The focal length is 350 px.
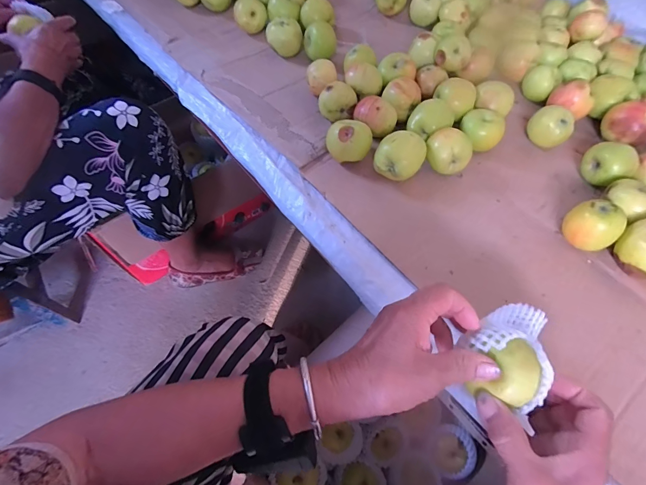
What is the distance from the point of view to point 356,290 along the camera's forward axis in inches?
16.64

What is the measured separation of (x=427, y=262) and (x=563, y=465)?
0.777 ft

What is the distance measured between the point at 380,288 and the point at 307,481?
1.136 ft

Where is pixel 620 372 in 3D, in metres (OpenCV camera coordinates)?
(0.326, 0.143, 0.380)

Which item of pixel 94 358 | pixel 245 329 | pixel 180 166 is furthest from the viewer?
pixel 94 358

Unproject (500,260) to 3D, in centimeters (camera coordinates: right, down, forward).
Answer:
(22.7, 2.3, 44.5)

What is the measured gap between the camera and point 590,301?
42.4cm

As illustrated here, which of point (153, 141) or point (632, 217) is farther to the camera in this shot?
point (153, 141)

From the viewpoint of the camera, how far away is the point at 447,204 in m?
0.490

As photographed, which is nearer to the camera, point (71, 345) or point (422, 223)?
point (422, 223)

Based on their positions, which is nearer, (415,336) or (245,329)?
(415,336)

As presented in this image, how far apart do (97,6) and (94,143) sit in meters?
0.483

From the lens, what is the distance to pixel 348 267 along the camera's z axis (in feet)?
1.423

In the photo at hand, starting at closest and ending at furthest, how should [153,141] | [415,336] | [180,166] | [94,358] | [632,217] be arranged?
[415,336], [632,217], [153,141], [180,166], [94,358]

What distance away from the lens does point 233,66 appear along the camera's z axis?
0.637m

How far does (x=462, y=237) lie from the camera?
18.25 inches

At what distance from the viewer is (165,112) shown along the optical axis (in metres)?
0.892

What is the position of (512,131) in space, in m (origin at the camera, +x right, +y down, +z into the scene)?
(0.311, -0.182, 0.569)

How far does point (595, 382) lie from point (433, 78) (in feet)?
1.575

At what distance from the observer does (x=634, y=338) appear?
40.4 centimetres

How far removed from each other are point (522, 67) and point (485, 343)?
0.529 meters

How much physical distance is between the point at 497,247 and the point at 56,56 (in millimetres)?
735

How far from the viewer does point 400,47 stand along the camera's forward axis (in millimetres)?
708
